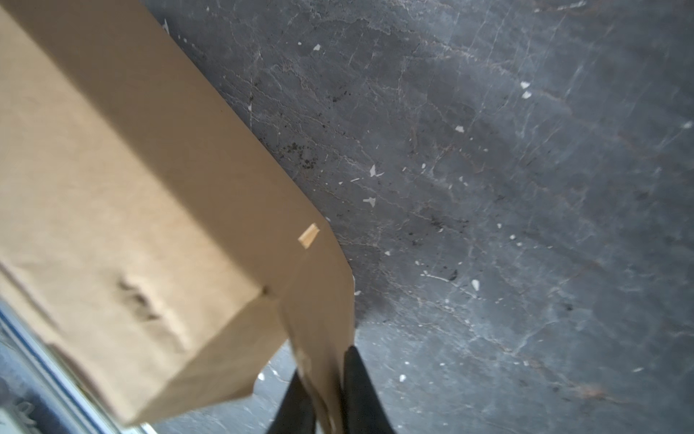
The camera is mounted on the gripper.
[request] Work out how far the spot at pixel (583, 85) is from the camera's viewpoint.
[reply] Roughly 0.194 metres.
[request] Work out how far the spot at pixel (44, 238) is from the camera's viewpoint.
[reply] Roughly 0.057 metres.
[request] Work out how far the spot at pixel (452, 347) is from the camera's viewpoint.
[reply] Roughly 0.223 metres.
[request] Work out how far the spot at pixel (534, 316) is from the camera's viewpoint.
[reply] Roughly 0.213 metres.
